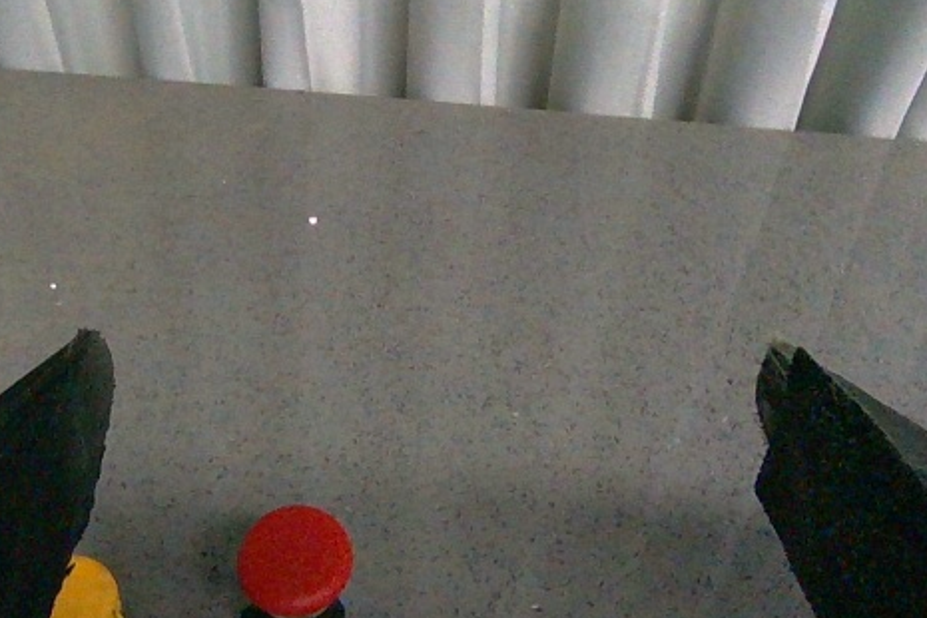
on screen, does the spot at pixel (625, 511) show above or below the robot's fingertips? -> Below
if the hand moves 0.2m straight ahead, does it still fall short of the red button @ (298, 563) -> No
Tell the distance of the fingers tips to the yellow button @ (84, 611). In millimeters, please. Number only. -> 202
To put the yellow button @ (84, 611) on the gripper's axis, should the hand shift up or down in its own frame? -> down
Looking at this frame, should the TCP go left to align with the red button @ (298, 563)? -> Yes
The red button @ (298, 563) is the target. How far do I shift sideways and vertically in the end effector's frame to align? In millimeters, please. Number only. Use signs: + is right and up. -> (-28, -164)
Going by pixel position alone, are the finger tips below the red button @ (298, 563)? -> No
